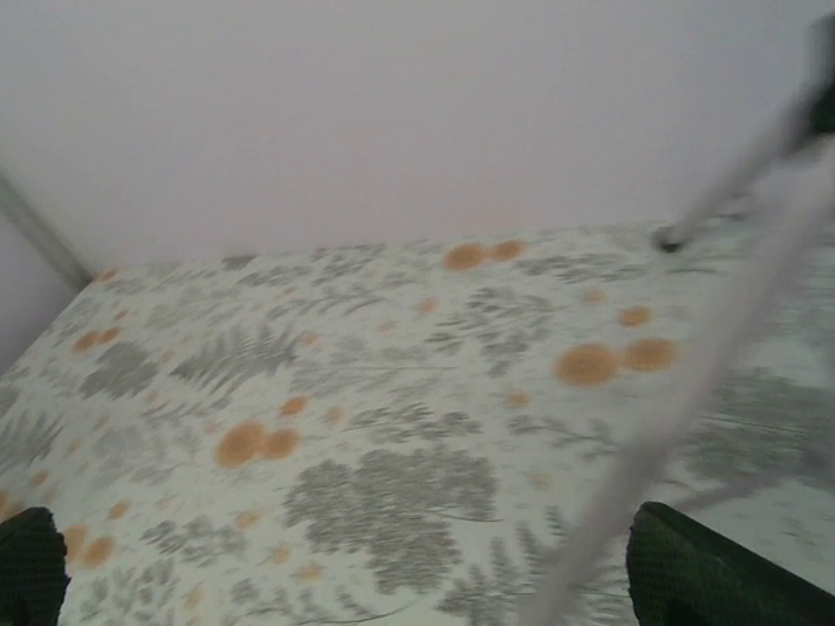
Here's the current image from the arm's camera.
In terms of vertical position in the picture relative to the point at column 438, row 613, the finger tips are further up.
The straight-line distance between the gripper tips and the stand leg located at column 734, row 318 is 12.9 centimetres.
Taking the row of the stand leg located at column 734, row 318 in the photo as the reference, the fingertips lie below it.
